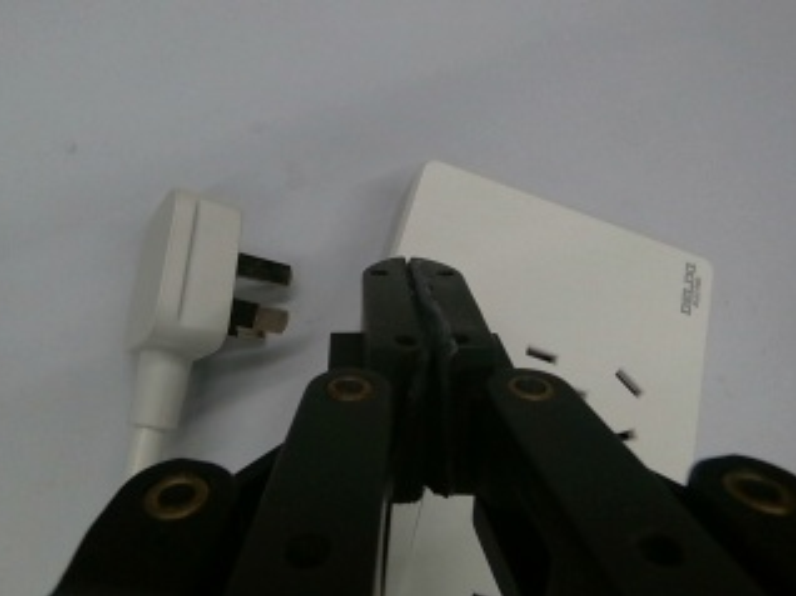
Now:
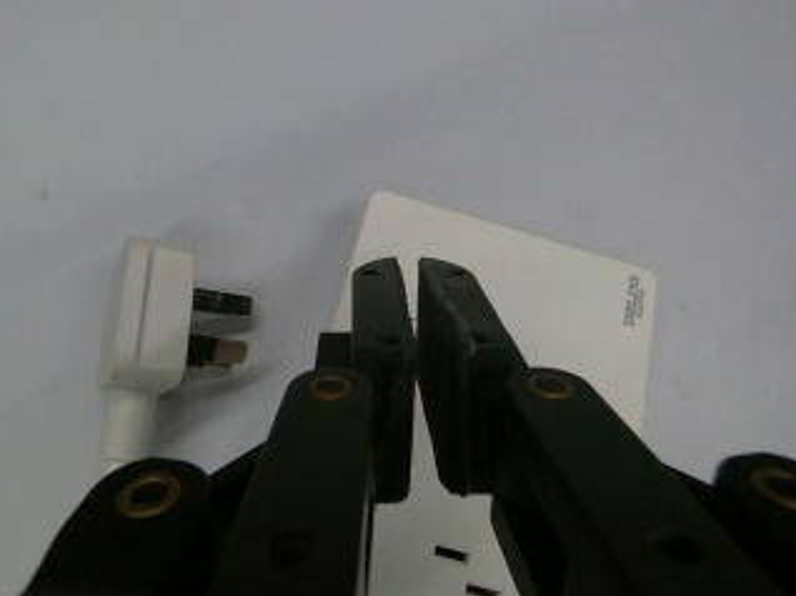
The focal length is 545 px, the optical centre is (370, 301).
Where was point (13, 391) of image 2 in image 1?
[33, 351]
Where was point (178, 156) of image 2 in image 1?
[217, 117]
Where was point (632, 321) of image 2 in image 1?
[688, 310]
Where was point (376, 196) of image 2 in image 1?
[429, 166]
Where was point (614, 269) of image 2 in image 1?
[671, 255]
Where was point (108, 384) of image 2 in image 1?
[143, 344]
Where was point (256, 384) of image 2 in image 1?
[293, 357]
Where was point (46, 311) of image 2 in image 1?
[71, 269]
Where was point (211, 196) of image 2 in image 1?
[250, 160]
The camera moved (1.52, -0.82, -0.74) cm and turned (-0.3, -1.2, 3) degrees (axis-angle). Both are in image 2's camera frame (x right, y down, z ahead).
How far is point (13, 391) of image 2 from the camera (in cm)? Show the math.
In image 1: (33, 351)
Lens distortion: small
Corrected for the turn = (33, 351) rotated by (0.3, 1.2, -3) degrees = (52, 365)
Disparity in x = 52 - 13 = 39 px
Pixels from centre = 52 - 370 = -318 px
Depth = (focal length * move right - pixels from centre * move ahead) / disparity = (545 * 1.52 - (-318) * (-0.74)) / 39 = (828.4 - 235.32) / 39 = 593.08 / 39 = 15.2 cm
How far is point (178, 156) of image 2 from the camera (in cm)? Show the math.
In image 1: (217, 117)
Lens distortion: small
Corrected for the turn = (217, 117) rotated by (0.3, 1.2, -3) degrees = (220, 123)
Disparity in x = 220 - 178 = 42 px
Pixels from centre = 220 - 370 = -150 px
Depth = (focal length * move right - pixels from centre * move ahead) / disparity = (545 * 1.52 - (-150) * (-0.74)) / 42 = (828.4 - 111) / 42 = 717.4 / 42 = 17.1 cm
